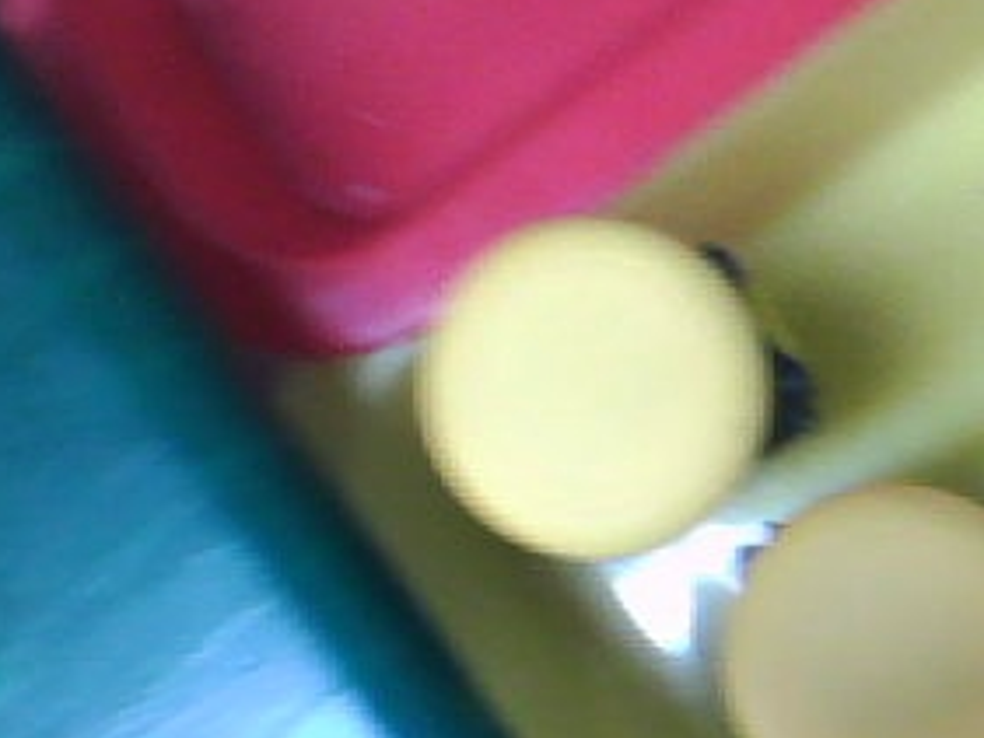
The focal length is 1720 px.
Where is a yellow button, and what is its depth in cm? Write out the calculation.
Pixel: (593, 365)
Edges: (471, 509), (712, 269)
Span in pixels = √((712 − 471)² + (509 − 269)²) = 340 px
Physical span ≈ 3.9 cm
Depth = focal length × physical span ÷ span in pixels = 1720 × 3.9 ÷ 340 = 19.7 cm
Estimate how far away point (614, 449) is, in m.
0.20
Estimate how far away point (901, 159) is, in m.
0.27
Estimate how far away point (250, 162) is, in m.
0.27
